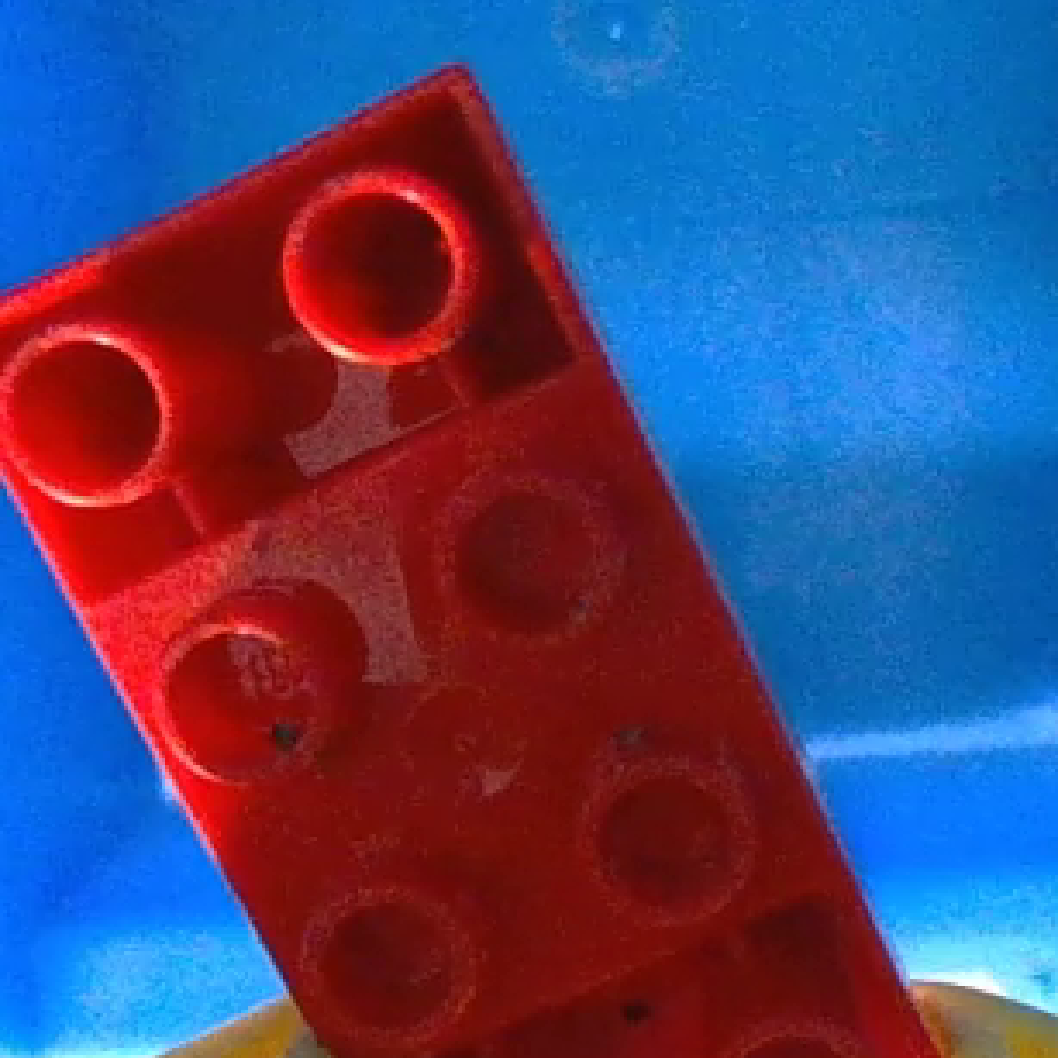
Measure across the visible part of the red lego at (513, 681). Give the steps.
Physical size ≈ 3.3 cm
Endpoints: (204, 836), (710, 583)
Apparent size = √((710 − 204)² + (836 − 583)²) = 566 px
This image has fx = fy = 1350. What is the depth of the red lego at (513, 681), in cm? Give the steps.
Depth = focal length × physical size ÷ apparent size = 1350 × 3.3 ÷ 566 = 7.9 cm
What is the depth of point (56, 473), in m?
0.075
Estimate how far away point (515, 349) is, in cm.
7.8
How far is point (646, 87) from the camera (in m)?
0.175
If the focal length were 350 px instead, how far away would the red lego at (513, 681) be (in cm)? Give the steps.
Depth = focal length × physical size ÷ apparent size = 350 × 3.3 ÷ 566 = 2.0 cm
